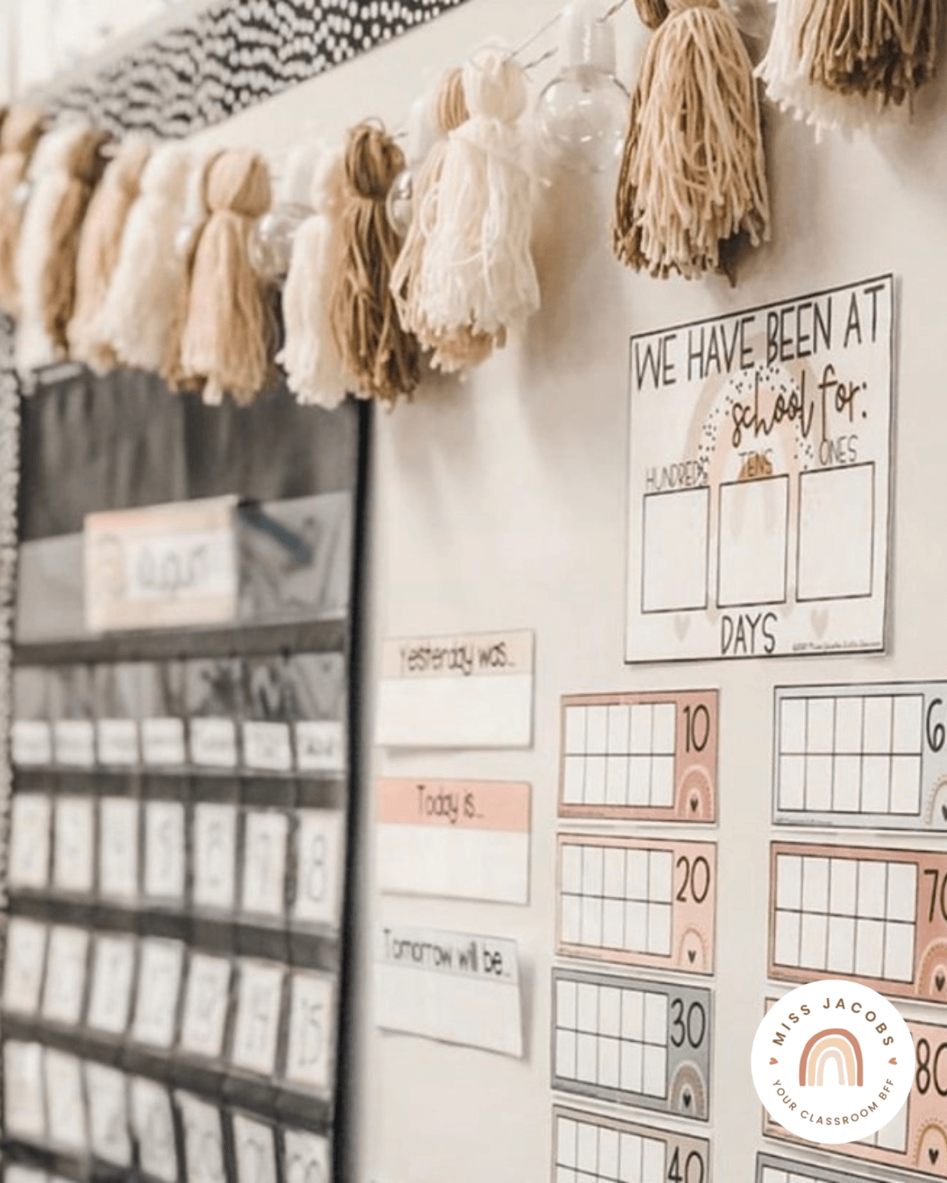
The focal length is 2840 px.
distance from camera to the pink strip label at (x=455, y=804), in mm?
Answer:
1736
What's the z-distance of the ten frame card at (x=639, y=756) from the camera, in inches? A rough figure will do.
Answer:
63
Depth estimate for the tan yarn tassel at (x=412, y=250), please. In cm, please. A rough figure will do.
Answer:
168
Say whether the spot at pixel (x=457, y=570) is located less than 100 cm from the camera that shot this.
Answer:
No
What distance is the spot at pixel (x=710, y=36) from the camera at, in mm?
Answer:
1513
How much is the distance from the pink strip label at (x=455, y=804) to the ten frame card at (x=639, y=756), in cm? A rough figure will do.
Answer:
17
